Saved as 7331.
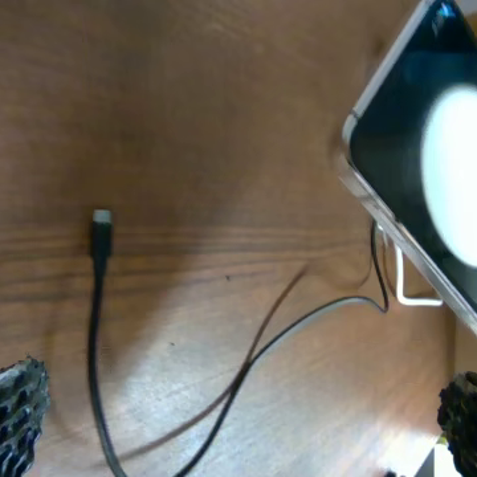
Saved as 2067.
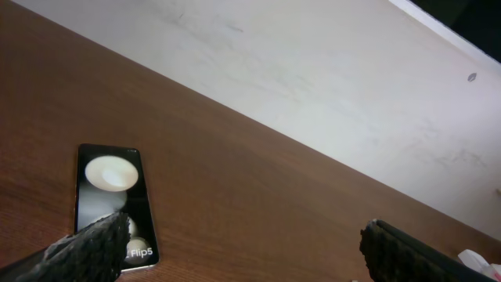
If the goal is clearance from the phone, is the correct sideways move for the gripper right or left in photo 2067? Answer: right
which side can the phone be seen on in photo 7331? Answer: right
